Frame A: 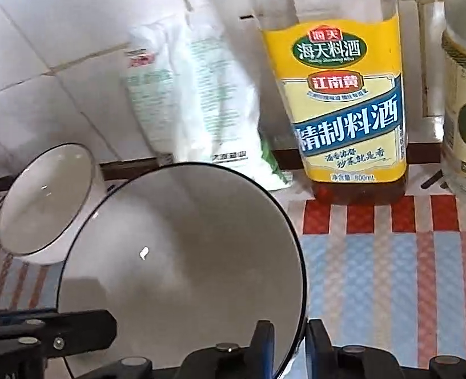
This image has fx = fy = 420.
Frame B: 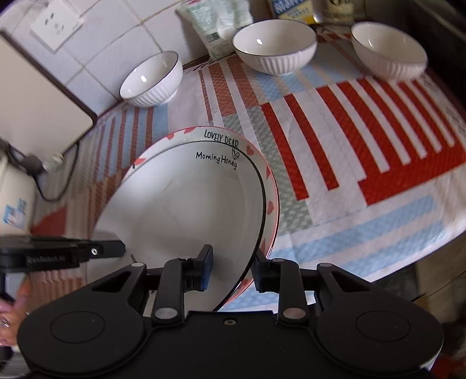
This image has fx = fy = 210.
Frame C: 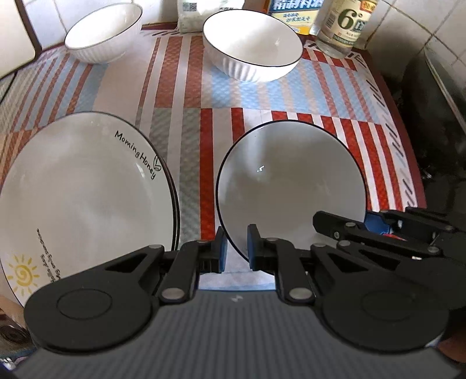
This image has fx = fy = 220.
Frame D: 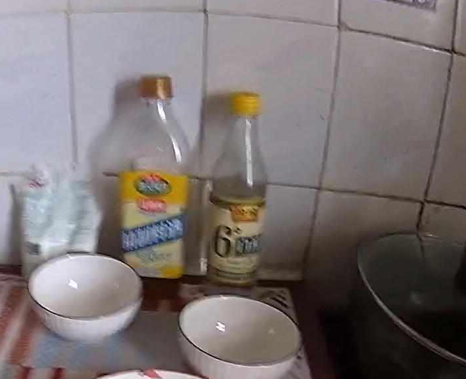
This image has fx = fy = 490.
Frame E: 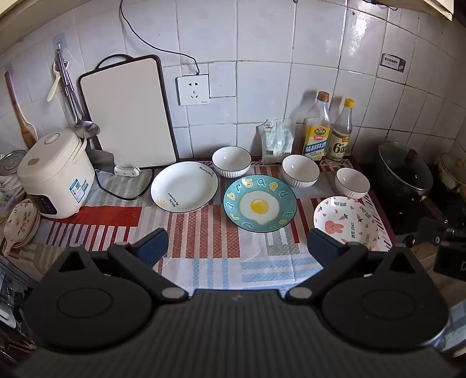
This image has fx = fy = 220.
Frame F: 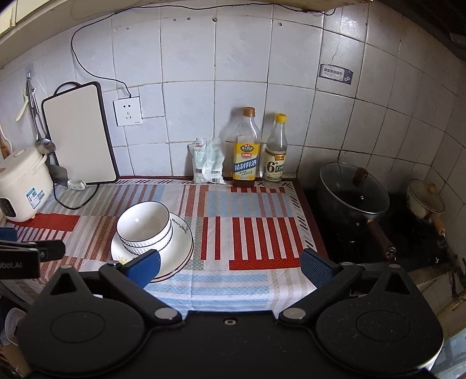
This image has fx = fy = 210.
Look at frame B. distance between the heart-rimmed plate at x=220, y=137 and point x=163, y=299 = 0.150 m
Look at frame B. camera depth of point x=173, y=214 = 0.193 m
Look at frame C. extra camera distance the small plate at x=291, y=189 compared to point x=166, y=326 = 0.137 m
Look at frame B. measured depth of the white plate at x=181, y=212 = 0.190 m
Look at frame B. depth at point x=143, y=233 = 0.196 m
